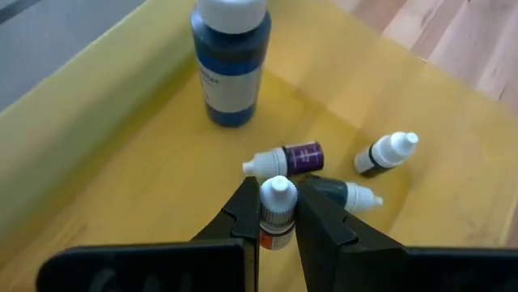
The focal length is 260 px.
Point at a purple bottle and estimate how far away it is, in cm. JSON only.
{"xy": [288, 161], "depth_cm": 15.4}
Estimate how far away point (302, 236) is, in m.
0.089
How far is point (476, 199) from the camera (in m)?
0.181
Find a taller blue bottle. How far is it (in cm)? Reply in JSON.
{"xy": [231, 23], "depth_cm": 10.1}
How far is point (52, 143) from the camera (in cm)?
13.6
